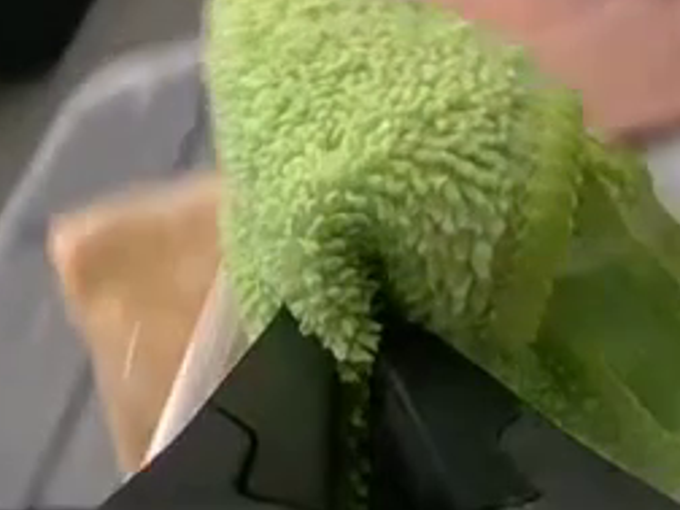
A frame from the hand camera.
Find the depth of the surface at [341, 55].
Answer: Looking through the camera, the surface at [341, 55] is about 11.3 centimeters away.
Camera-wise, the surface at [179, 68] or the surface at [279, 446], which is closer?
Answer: In the comparison between the surface at [179, 68] and the surface at [279, 446], the closer to the camera is the surface at [279, 446].
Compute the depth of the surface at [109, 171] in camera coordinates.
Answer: The camera sees the surface at [109, 171] at a depth of 48.1 centimeters.
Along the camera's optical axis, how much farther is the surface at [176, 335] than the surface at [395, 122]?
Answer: Measured from the camera, the surface at [176, 335] sits behind the surface at [395, 122] by 21.4 centimeters.
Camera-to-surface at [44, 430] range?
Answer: The surface at [44, 430] lies at roughly 42.7 centimeters from the camera.
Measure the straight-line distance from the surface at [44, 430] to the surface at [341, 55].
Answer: The distance of the surface at [44, 430] from the surface at [341, 55] is about 36.4 centimeters.
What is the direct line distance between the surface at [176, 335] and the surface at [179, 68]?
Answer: The direct distance between the surface at [176, 335] and the surface at [179, 68] works out to 17.7 centimeters.
